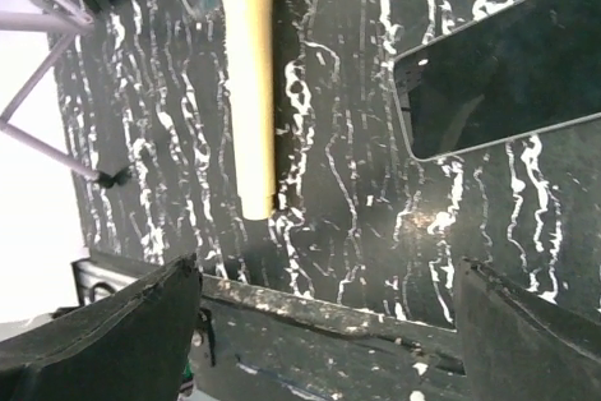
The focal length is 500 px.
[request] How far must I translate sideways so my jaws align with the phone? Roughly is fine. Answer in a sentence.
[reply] The lateral offset of the phone from the gripper fingertips is 5 inches to the right.
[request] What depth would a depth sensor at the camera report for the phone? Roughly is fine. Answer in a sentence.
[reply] From where the picture was taken, the phone is about 10 inches away.
